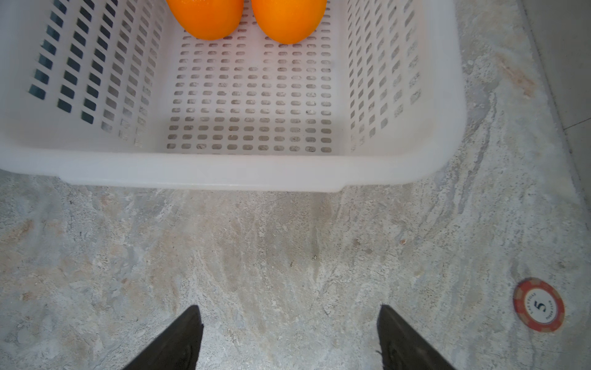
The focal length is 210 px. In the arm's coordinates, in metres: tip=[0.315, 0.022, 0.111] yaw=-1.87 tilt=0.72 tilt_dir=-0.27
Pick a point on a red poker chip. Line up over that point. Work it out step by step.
Red poker chip: at (530, 292)
Where the gripper would land: (290, 284)
Gap right in the image ≈ 0.216 m
Gap up in the image ≈ -0.004 m
Image right, in the arm's axes = (cos(yaw), sin(yaw)) = (cos(-1.87), sin(-1.87)) = (-0.295, -0.956)
Image up, in the arm's axes = (-sin(yaw), cos(yaw)) = (0.956, -0.295)
Move = gap right · image right + gap up · image up = 0.216 · (-0.295, -0.956) + (-0.004) · (0.956, -0.295) = (-0.068, -0.205) m
Goal = tip + move = (0.315, 0.022) + (-0.068, -0.205) = (0.247, -0.183) m
Distance to move = √((-0.068)² + (-0.205)²) = 0.216 m
Lined up already (within 0.02 m)? 0.216 ≥ 0.02, so no
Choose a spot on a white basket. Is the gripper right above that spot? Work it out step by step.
White basket: at (128, 102)
Where the gripper would land: (290, 284)
Gap right in the image ≈ -0.149 m
Gap up in the image ≈ 0.150 m
Image right, in the arm's axes = (cos(yaw), sin(yaw)) = (cos(-1.87), sin(-1.87)) = (-0.295, -0.956)
Image up, in the arm's axes = (-sin(yaw), cos(yaw)) = (0.956, -0.295)
Move = gap right · image right + gap up · image up = -0.149 · (-0.295, -0.956) + 0.150 · (0.956, -0.295) = (0.187, 0.098) m
Goal = tip + move = (0.315, 0.022) + (0.187, 0.098) = (0.502, 0.120) m
Distance to move = √(0.187² + 0.098²) = 0.211 m
Lined up (within 0.02 m)? 0.211 ≥ 0.02, so no
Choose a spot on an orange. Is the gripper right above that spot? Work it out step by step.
Orange: at (210, 18)
Where the gripper would land: (290, 284)
Gap right in the image ≈ -0.077 m
Gap up in the image ≈ 0.230 m
Image right, in the arm's axes = (cos(yaw), sin(yaw)) = (cos(-1.87), sin(-1.87)) = (-0.295, -0.956)
Image up, in the arm's axes = (-sin(yaw), cos(yaw)) = (0.956, -0.295)
Move = gap right · image right + gap up · image up = -0.077 · (-0.295, -0.956) + 0.230 · (0.956, -0.295) = (0.243, 0.006) m
Goal = tip + move = (0.315, 0.022) + (0.243, 0.006) = (0.558, 0.028) m
Distance to move = √(0.243² + 0.006²) = 0.243 m
Lined up (within 0.02 m)? 0.243 ≥ 0.02, so no
